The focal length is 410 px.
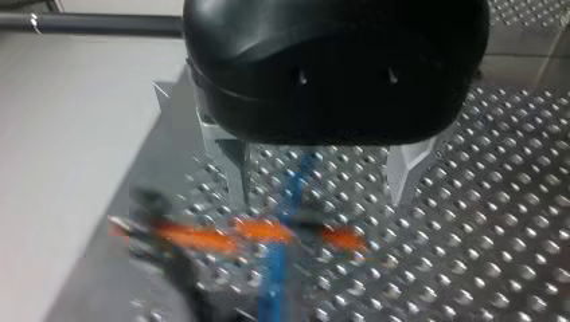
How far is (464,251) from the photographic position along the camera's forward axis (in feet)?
0.83

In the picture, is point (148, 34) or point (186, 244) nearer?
point (186, 244)

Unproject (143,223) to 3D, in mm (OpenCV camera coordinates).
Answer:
(-97, 36, 275)

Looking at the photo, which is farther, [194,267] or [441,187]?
[441,187]

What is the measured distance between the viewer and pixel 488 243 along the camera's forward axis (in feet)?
0.85

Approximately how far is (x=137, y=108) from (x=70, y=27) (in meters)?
0.26

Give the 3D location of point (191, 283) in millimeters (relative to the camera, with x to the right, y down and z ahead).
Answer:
(-57, 67, 242)

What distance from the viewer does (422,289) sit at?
237 mm

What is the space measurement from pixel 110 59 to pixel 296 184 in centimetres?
32.2

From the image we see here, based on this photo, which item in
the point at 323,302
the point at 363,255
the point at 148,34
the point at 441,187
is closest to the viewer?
the point at 323,302

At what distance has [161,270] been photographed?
0.816 ft

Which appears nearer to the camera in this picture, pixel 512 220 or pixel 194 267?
pixel 194 267

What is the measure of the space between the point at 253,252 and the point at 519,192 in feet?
0.62

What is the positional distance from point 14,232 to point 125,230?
8.2 cm

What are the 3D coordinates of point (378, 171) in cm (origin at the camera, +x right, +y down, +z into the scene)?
(6.7, 0.1, 30.5)

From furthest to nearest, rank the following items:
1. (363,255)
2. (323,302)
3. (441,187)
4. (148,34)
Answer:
(148,34), (441,187), (363,255), (323,302)

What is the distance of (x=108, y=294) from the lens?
23.8 cm

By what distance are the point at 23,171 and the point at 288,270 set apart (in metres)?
0.23

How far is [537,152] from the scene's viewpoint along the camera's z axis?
0.32 m

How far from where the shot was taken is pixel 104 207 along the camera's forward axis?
294 millimetres

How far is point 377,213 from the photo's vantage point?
27.6 centimetres

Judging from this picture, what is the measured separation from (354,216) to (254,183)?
0.250 ft

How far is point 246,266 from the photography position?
24.9 centimetres
